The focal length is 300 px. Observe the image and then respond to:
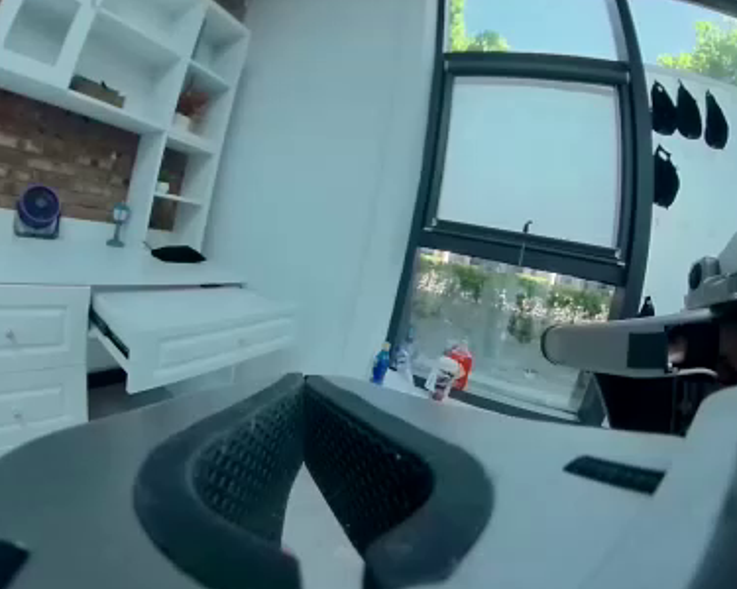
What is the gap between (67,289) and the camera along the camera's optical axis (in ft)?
1.529

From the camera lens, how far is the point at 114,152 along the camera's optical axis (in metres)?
0.876

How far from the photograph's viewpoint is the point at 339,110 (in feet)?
3.605

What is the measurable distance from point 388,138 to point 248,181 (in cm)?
68.8

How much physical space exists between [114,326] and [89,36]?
113.2 centimetres

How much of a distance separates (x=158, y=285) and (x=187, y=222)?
58.1cm

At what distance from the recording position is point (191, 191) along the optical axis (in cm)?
114.2

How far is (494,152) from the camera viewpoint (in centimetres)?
123.3

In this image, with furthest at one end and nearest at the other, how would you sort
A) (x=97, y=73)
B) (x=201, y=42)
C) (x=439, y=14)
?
(x=439, y=14) → (x=201, y=42) → (x=97, y=73)

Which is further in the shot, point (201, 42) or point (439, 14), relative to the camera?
point (439, 14)

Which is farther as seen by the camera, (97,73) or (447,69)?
(447,69)

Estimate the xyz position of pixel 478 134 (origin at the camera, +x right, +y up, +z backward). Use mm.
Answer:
(536, 705, -1240)

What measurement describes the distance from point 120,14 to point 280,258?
128.7 cm

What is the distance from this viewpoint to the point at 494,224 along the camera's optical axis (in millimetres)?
1261

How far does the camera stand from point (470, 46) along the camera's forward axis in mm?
1176

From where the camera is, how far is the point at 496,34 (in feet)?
3.739

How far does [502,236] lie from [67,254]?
1584mm

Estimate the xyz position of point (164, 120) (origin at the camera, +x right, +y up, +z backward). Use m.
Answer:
(-0.760, 0.644, -0.816)

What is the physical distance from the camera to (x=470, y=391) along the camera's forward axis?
4.387 ft

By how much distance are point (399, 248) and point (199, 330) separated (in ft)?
2.729

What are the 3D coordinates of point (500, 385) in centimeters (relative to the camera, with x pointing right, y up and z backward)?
(57.5, -40.5, -131.0)

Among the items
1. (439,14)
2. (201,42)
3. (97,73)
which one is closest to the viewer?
(97,73)

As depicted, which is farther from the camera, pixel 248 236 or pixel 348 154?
pixel 248 236
